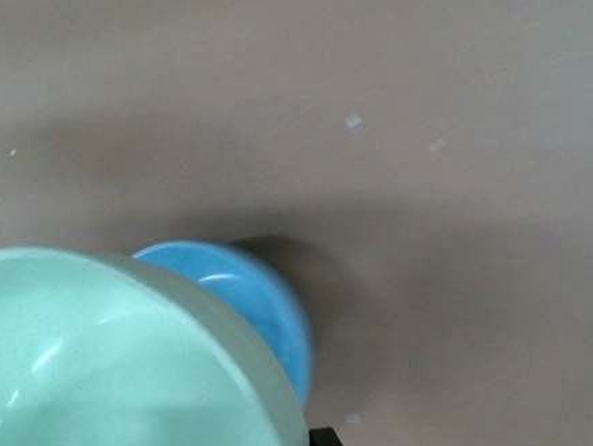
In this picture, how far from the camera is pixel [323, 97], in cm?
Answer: around 30.1cm
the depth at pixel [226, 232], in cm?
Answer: around 33.6cm
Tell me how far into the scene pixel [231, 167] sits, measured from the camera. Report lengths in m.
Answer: around 0.328m
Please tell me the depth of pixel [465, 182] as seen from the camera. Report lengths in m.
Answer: around 0.280m
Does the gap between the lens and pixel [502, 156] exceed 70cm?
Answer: no
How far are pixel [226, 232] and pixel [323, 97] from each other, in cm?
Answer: around 10.2cm
